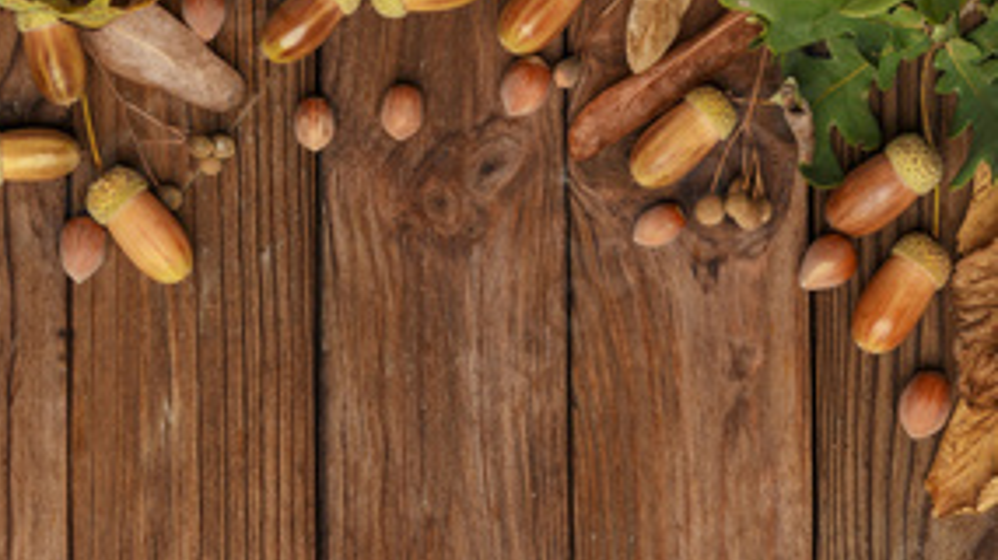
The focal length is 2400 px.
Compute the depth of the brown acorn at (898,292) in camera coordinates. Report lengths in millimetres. 665 mm.
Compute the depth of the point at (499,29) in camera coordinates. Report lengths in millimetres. 677 mm.
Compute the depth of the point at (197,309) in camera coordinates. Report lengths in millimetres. 691 mm.
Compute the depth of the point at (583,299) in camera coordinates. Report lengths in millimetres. 679 mm.
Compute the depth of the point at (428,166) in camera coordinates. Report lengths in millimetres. 683 mm.
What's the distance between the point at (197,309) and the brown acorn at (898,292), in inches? My estimate is 7.8 in.
